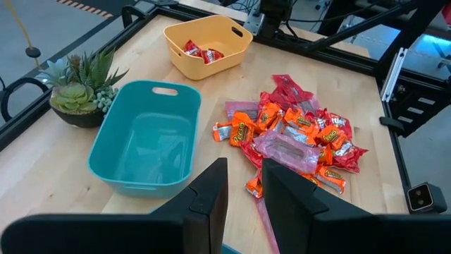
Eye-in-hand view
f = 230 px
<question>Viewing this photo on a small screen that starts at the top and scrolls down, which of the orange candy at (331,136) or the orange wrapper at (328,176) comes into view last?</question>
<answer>the orange wrapper</answer>
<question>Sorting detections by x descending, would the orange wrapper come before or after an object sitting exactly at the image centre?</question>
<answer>before</answer>
